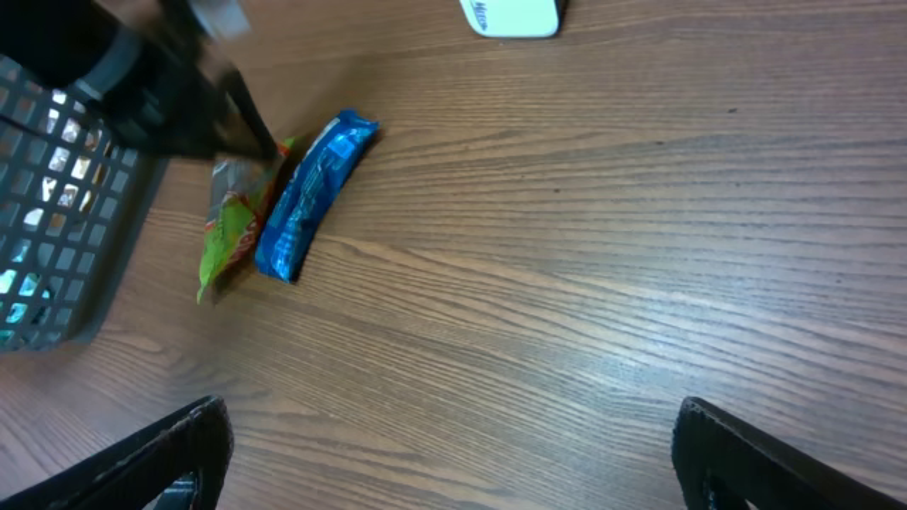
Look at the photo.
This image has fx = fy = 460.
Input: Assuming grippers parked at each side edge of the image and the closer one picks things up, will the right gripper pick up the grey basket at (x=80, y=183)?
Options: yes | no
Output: no
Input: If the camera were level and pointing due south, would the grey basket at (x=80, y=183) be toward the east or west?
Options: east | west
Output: east
